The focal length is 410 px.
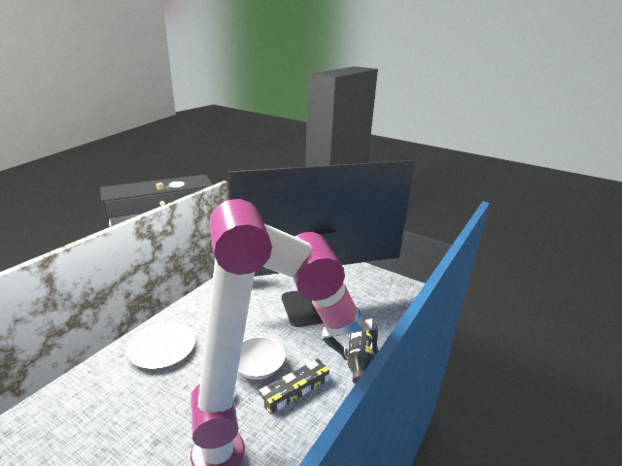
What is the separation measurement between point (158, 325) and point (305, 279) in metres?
0.701

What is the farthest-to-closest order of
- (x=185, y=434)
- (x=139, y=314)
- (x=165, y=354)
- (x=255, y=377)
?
(x=139, y=314) > (x=165, y=354) > (x=255, y=377) > (x=185, y=434)

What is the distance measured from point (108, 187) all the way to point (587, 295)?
2.872 meters

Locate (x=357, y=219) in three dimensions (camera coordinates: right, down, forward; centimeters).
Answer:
(13.4, -3.8, 119.9)

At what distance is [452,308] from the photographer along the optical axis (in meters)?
1.202

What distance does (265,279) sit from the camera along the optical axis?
143.7 cm

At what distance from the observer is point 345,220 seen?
46.80 inches

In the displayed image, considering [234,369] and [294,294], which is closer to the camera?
[234,369]

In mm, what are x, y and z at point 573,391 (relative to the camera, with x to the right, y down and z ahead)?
(1163, 703, 1823)

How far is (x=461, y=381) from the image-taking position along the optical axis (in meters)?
1.853

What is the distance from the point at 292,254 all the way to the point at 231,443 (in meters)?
0.442

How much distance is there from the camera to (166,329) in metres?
1.176

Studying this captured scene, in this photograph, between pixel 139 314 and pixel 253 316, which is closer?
pixel 253 316

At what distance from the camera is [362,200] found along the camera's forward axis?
1.172 m

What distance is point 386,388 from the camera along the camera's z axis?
720mm

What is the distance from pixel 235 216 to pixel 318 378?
0.585 m

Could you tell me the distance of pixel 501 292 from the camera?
246.5 centimetres
